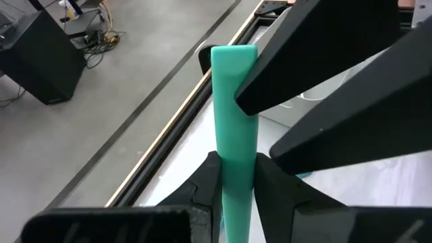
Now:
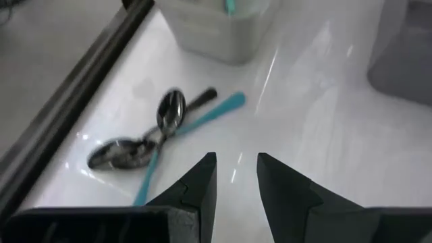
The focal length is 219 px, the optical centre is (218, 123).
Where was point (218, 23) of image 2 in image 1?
[292, 101]
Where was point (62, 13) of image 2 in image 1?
[138, 58]
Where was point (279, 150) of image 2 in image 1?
hidden
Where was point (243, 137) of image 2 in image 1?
hidden
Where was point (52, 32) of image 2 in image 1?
[128, 73]
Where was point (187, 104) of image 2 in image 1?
hidden
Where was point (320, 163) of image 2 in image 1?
out of view
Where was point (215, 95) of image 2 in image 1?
hidden
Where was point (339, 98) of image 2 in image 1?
[417, 181]
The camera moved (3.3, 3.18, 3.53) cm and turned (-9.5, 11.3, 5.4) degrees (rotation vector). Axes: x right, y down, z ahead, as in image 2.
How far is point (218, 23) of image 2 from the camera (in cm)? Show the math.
Same point in image 1: (292, 101)
Lens distortion: small
With the camera's turn undone = (292, 101) rotated by (9.5, -11.3, -5.4) degrees = (244, 60)
Parallax in y = 60 − 23 = 37 px
Pixels from centre = 60 − 123 = -63 px
Depth = (focal length × move down − pixels from centre × move ahead) ÷ parallax = (219 × 3.18 − (-63) × 3.53) ÷ 37 = (696.42 − (-222.39)) ÷ 37 = 918.81 ÷ 37 = 24.8 cm
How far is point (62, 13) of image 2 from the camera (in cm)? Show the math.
Same point in image 1: (138, 58)
Lens distortion: small
With the camera's turn undone = (138, 58) rotated by (9.5, -11.3, -5.4) degrees = (68, 18)
Parallax in x = 68 − 62 = 6 px, too small to triangulate
Estimated depth ≈ 178.5 cm
